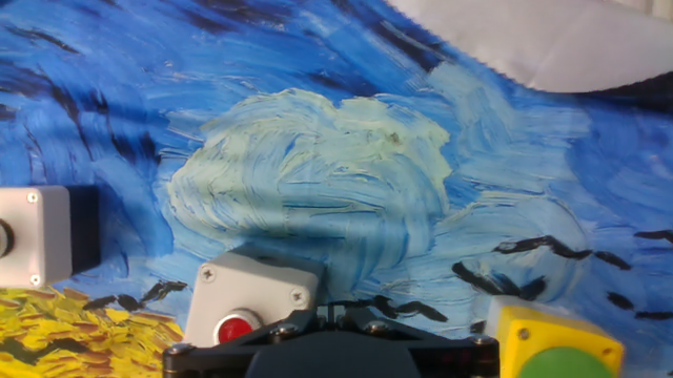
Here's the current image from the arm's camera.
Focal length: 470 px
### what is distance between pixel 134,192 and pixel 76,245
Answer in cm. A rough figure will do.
about 6 centimetres

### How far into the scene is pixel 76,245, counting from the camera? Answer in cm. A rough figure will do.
about 37 centimetres

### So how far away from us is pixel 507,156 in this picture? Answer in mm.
about 362 millimetres

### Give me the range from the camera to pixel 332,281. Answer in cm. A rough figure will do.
about 38 centimetres

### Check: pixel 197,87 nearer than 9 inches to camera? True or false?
false

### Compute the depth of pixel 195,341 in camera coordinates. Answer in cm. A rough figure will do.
about 31 centimetres

